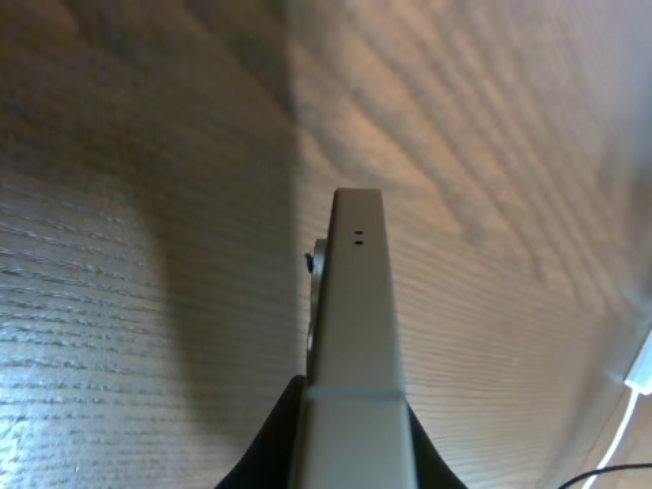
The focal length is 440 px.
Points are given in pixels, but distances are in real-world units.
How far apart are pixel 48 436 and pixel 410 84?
148 millimetres

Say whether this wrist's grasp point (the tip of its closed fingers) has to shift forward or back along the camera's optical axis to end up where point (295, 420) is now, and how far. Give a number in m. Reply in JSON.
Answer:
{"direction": "back", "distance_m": 0.022}

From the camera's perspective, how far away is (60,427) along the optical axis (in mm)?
115

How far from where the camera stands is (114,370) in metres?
0.12

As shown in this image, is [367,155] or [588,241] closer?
[367,155]

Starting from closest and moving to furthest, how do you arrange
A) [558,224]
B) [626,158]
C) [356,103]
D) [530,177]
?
[356,103], [530,177], [558,224], [626,158]

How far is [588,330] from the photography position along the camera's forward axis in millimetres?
373

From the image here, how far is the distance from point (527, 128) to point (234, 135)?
14.7 cm

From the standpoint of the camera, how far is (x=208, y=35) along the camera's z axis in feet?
0.34

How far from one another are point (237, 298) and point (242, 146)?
0.150 ft

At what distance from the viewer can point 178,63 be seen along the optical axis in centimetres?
10.2

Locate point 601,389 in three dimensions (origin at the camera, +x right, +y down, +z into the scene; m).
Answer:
(0.309, 0.163, 0.480)

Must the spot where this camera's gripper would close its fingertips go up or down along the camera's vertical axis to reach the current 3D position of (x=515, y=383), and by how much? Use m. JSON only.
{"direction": "down", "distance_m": 0.065}

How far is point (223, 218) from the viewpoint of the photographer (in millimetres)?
123

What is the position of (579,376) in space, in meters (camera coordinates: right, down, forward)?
(0.240, 0.126, 0.406)

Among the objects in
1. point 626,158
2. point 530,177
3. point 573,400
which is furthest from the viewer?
point 573,400

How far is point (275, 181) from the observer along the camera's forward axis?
0.423 ft

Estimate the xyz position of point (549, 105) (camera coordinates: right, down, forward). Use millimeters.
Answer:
(107, -67, 206)

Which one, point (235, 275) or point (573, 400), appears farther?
point (573, 400)

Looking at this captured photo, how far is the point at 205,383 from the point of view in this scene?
13.9 centimetres

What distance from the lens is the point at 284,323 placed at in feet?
0.49

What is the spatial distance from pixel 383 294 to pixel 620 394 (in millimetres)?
627

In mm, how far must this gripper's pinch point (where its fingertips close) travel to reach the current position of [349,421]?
35

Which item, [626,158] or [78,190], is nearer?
[78,190]

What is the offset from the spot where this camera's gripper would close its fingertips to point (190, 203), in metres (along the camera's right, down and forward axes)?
(-0.038, -0.045, 0.021)

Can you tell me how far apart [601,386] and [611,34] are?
40.1 centimetres

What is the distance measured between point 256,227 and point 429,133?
0.08m
